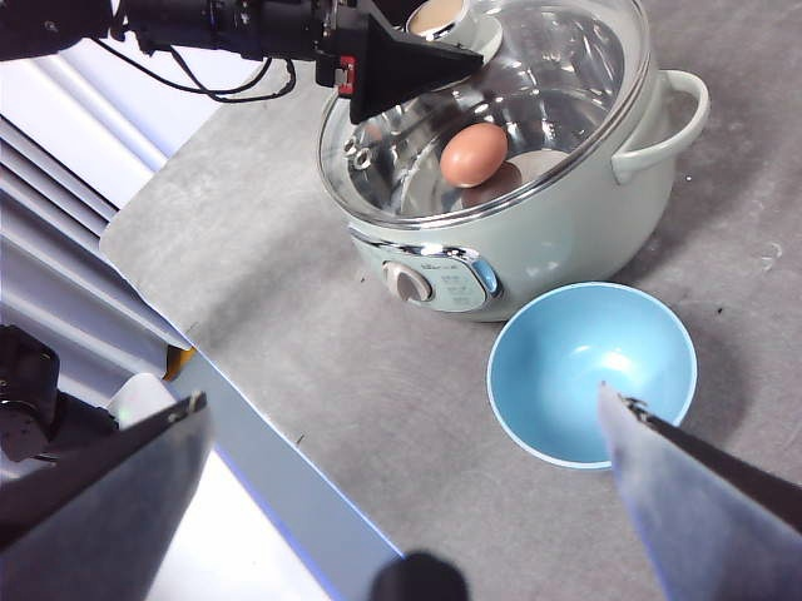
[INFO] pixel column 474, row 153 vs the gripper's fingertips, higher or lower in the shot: higher
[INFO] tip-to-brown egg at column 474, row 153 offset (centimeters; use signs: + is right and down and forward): [5.0, -1.9, 33.3]
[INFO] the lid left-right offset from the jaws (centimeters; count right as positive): 12.0
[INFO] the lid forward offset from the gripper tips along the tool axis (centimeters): 35.1
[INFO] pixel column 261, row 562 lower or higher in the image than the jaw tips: lower
